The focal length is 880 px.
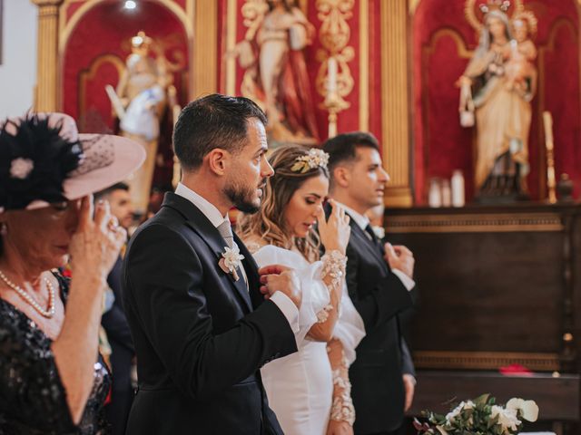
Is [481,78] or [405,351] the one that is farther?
[481,78]

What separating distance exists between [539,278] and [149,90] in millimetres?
3718

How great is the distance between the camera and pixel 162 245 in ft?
6.54

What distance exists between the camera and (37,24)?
8.20 metres

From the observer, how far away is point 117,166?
173 centimetres

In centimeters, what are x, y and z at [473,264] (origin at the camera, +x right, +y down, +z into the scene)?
(142, 36, 680)

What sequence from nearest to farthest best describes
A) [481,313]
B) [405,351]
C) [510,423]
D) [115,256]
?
[115,256] → [510,423] → [405,351] → [481,313]

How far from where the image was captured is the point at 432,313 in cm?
692

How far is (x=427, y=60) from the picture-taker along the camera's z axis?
7723 millimetres

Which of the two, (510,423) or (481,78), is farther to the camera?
(481,78)

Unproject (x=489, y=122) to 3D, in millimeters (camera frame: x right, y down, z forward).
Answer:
(1614, -769, 7109)

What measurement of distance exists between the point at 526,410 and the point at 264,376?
82cm

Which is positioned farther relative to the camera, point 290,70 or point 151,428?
point 290,70

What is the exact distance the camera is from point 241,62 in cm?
742

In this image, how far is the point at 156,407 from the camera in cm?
201

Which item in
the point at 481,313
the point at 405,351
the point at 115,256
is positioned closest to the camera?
the point at 115,256

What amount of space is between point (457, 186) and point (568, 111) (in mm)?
1132

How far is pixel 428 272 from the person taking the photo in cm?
690

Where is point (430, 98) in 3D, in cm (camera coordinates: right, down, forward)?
(123, -105, 770)

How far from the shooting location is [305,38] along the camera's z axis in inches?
292

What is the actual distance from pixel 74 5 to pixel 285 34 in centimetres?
214

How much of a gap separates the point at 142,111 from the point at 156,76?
1.31 feet

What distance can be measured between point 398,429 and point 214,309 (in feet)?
5.51
